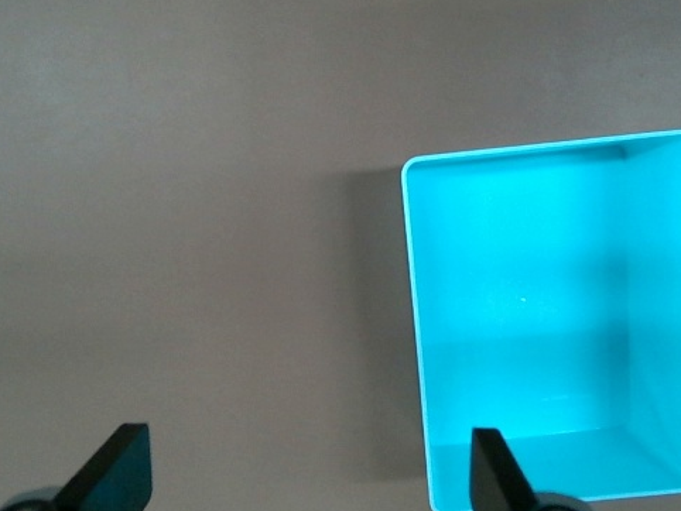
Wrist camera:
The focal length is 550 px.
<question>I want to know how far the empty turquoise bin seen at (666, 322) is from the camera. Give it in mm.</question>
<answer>487 mm</answer>
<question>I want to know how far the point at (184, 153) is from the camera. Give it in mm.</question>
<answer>524 mm</answer>
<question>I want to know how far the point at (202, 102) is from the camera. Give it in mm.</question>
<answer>516 mm</answer>
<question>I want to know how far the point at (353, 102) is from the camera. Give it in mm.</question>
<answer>514 mm</answer>
